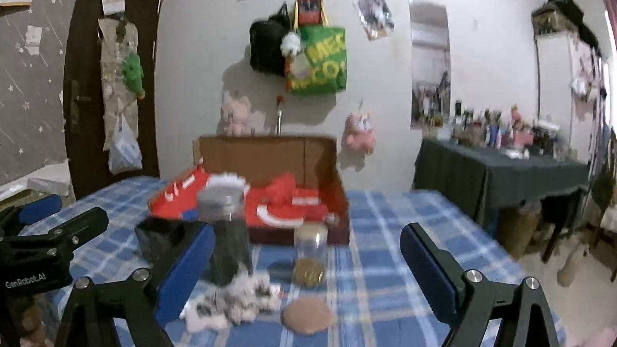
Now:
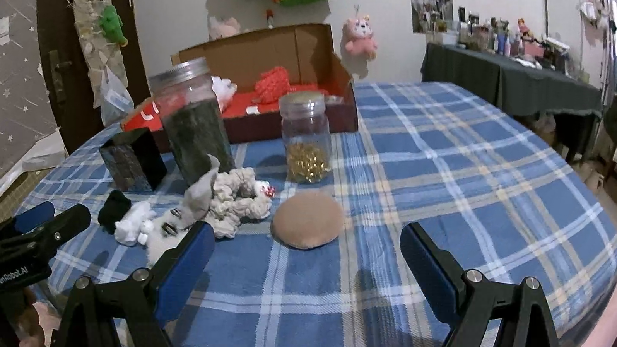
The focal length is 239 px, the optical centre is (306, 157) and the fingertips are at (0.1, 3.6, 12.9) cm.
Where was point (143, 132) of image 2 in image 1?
[177, 225]
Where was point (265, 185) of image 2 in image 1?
[278, 289]
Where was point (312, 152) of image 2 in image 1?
[312, 267]
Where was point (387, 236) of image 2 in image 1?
[360, 331]
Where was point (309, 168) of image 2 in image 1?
[310, 278]
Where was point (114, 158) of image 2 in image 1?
[149, 239]
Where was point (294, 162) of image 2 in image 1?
[298, 273]
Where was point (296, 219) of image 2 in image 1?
[299, 316]
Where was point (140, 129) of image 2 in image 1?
[174, 221]
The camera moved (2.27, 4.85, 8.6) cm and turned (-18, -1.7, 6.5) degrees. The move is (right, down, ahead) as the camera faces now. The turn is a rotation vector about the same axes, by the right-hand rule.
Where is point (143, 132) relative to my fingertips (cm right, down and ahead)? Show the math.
In image 1: (177, 225)
Lens distortion: too large to triangulate
Depth ≈ 22.8 cm
Right of the camera ≈ -18.8 cm
Down from the camera ≈ -2.9 cm
Offset = (right, down, depth) - fingertips = (-18.8, -2.9, 22.8) - (0.1, 3.6, 12.9) = (-18.9, -6.5, 9.9) cm
Between the fingers? no
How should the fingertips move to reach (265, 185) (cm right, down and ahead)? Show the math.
In image 1: (278, 289)
Lens distortion: significant, but it mostly cancels in the depth
Corrected for the turn = (278, 289) rotated by (18, 1.7, -6.5) degrees = (297, 205)
Shift in x = 297 - 265 = 32 px
Pixels from centre = 297 - 306 = -9 px
Depth = (focal length · move right - pixels from centre · move ahead) / shift = (239 · 2.27 - (-9) · 8.6) / 32 = (542.53 - (-77.4)) / 32 = 619.93 / 32 = 19.4 cm
Right of the camera = (x - centre x) · depth / focal length = (265 - 306) · 19.4 / 239 = -3.3 cm
Down from the camera = (y - centre y) · depth / focal length = (185 - 157) · 19.4 / 239 = 2.3 cm
Offset = (right, down, depth) - fingertips = (-3.3, 2.3, 19.4) - (0.1, 3.6, 12.9) = (-3.4, -1.3, 6.5) cm
Between the fingers? no
